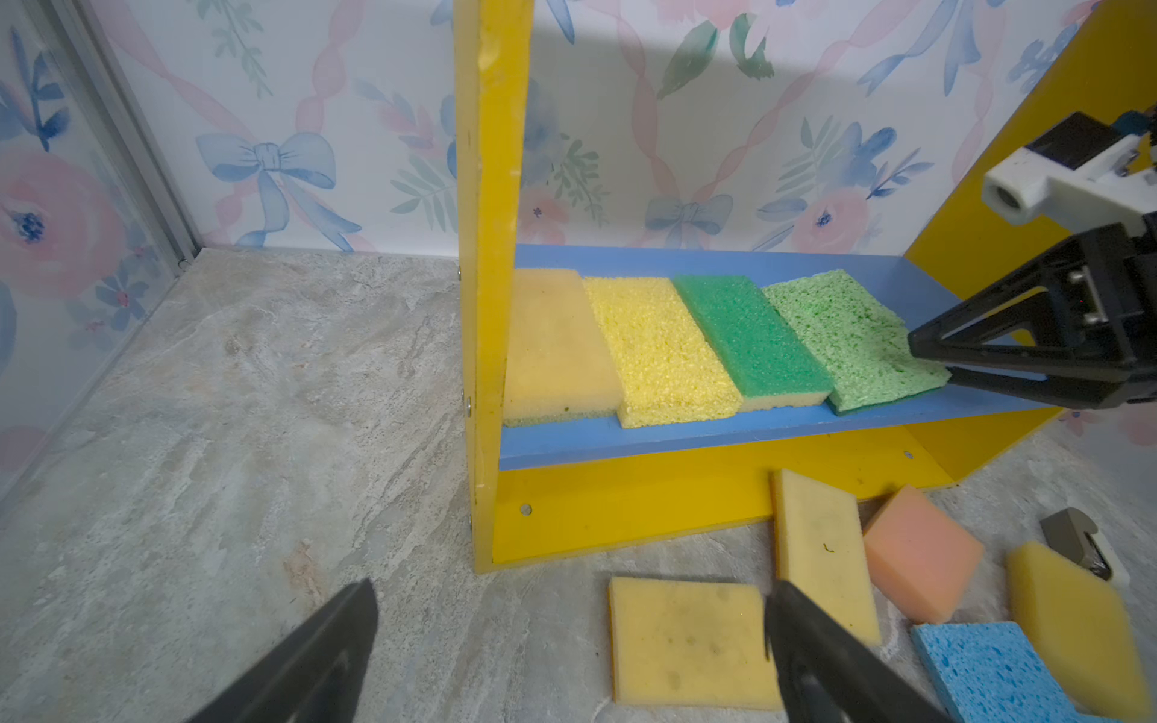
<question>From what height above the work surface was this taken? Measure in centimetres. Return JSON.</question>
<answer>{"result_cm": 32.1}</answer>
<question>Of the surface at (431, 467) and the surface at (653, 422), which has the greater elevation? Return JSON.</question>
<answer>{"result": "surface at (653, 422)"}</answer>
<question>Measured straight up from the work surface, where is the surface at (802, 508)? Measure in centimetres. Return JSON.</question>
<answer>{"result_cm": 3.0}</answer>
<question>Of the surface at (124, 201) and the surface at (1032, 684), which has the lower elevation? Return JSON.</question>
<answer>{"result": "surface at (1032, 684)"}</answer>
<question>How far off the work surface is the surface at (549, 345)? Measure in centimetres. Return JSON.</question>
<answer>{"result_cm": 16.3}</answer>
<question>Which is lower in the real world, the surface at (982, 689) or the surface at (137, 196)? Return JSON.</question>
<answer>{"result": "surface at (982, 689)"}</answer>
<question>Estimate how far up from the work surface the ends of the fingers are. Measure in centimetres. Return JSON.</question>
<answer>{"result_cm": 22.0}</answer>
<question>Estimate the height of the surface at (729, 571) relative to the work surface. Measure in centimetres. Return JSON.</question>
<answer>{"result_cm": 0.0}</answer>
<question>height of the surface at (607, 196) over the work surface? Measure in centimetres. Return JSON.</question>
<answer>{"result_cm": 8.6}</answer>
